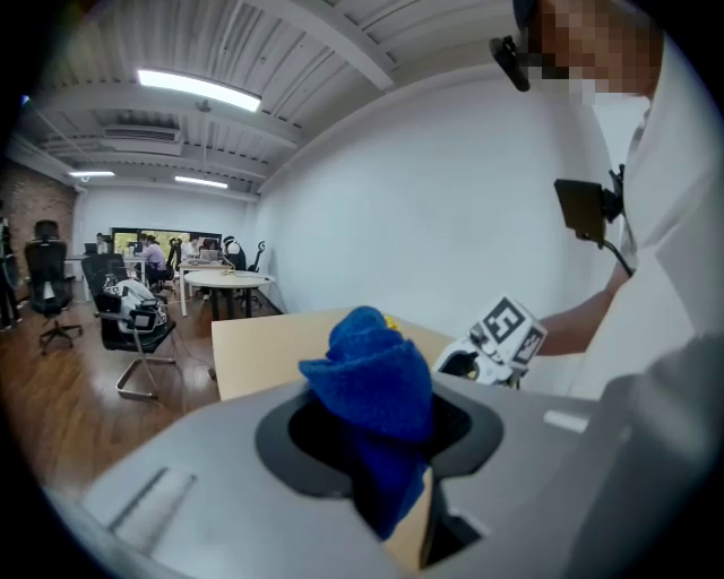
Is the camera closer to point [329, 266] than to the cloth @ [373, 390]? (yes/no) No
Camera distance of point [419, 172], in cm? Approx. 95.9 cm
Does point [407, 311] lie beyond 170 cm of the camera? (yes/no) No
Next: point [253, 248] or point [470, 202], which is closer to the camera? Point [470, 202]
